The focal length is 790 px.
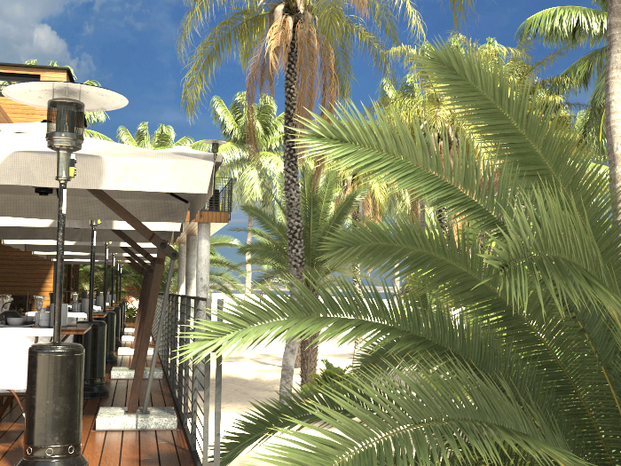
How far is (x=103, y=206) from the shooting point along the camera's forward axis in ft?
23.9

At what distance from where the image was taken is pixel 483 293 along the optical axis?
4.80 m

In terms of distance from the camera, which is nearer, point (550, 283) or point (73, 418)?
point (550, 283)

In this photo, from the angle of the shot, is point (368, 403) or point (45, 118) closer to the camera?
point (368, 403)

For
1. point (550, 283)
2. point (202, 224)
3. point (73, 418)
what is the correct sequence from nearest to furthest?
point (550, 283)
point (73, 418)
point (202, 224)

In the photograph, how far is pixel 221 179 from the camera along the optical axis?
51427mm

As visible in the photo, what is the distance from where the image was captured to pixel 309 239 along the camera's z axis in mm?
20608

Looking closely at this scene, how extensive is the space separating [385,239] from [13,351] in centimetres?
248

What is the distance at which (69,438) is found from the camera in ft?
14.0

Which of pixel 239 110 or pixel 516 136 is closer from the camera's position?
pixel 516 136

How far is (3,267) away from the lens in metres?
20.9

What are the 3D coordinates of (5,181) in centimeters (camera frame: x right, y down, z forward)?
(-188, -32, 483)

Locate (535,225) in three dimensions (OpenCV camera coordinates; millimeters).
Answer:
(700, -25, 2459)

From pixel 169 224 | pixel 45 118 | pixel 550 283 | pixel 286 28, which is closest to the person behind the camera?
pixel 550 283

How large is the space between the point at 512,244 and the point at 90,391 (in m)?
5.92

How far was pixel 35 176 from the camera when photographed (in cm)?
489

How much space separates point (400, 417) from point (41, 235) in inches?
330

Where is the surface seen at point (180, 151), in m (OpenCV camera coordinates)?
(-3.98, -2.50, 23.98)

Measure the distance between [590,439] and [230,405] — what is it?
15.7 meters

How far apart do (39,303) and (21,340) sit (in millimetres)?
848

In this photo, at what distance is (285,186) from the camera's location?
21.6m

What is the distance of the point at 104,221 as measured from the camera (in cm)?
823

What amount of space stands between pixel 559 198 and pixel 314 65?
15.0 meters
